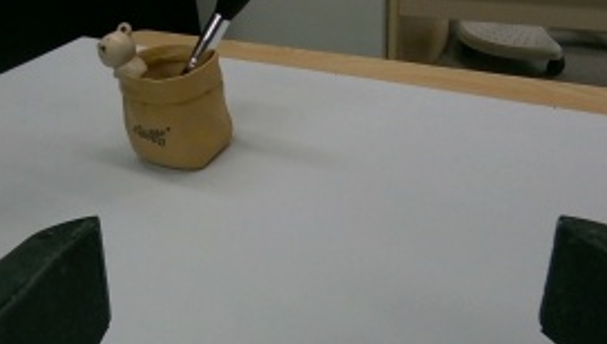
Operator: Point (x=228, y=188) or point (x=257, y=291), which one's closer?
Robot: Point (x=257, y=291).
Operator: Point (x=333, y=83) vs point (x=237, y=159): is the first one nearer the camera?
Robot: Nope.
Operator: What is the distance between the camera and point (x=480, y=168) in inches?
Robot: 13.7 in.
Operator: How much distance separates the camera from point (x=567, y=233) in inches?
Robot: 3.4 in.
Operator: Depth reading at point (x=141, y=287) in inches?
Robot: 10.9 in.
